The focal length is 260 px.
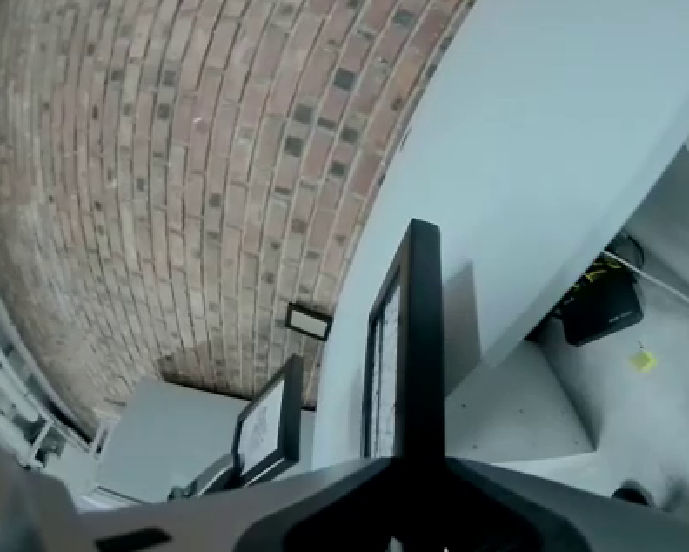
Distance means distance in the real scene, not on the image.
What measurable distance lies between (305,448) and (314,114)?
1113 millimetres

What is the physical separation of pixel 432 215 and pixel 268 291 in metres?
0.71

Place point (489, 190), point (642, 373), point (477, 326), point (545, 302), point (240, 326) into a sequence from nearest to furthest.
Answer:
point (545, 302)
point (477, 326)
point (489, 190)
point (642, 373)
point (240, 326)

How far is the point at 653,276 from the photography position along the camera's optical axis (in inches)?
16.18

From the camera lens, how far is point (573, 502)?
35 millimetres

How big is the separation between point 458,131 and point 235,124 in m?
0.58

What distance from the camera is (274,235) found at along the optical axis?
0.77 meters

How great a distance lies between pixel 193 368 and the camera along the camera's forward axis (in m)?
1.10

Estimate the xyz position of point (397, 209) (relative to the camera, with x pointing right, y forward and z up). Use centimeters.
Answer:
(7.6, 39.4, 10.0)

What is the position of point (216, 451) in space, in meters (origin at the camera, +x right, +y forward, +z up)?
(-0.525, 0.862, -0.621)

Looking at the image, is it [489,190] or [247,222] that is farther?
[247,222]

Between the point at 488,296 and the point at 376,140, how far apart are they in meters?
0.60

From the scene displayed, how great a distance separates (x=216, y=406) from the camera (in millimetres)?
1028

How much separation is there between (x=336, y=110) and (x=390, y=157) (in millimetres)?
165

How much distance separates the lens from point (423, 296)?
0.12 m

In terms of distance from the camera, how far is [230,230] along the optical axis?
2.520 ft

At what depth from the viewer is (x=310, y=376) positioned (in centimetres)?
108.1

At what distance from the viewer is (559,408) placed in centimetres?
51.9

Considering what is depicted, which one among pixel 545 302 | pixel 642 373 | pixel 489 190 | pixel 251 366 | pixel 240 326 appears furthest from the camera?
pixel 251 366

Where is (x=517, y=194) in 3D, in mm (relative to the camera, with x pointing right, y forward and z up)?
(88, 121, 48)

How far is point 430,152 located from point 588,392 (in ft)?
2.63

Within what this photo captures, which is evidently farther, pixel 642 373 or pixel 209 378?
pixel 209 378

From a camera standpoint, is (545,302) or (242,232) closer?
(545,302)
